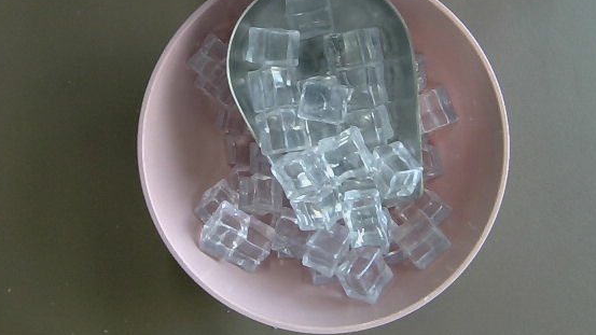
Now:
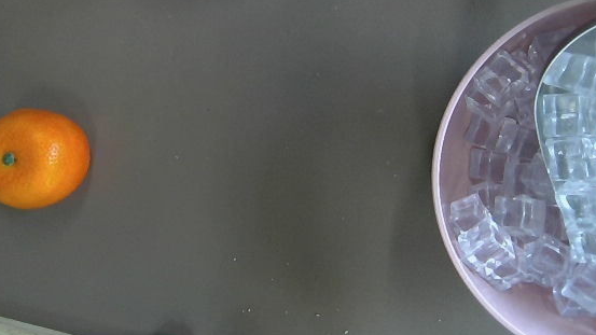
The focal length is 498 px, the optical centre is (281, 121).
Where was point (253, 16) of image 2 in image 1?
out of view
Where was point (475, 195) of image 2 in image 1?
[223, 180]
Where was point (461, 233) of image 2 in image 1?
[207, 220]
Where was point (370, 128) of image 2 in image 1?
[132, 130]
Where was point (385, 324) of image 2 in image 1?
[175, 326]
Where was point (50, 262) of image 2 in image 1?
out of view
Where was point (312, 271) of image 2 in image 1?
[93, 287]
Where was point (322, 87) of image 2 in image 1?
[77, 95]
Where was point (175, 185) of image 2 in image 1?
out of view
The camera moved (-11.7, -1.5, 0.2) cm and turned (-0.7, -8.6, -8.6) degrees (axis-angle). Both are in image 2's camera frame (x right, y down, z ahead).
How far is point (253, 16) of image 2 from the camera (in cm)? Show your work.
Same point in image 1: out of view, so can't triangulate
Estimated depth ≈ 37.8 cm
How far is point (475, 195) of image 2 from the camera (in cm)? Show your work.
Same point in image 1: (223, 180)
Lens distortion: small
Without the rotation = (223, 180) rotated by (0.7, 8.6, 8.6) degrees = (290, 170)
Parallax in x = 290 - 475 = -185 px
Pixels from centre = 290 - 281 = 9 px
Depth = (focal length × move right - pixels from centre × move ahead) / parallax = (498 × (-11.7) - 9 × 0.2) / (-185) = (-5826.6 - 1.8) / (-185) = -5828.4 / (-185) = 31.5 cm
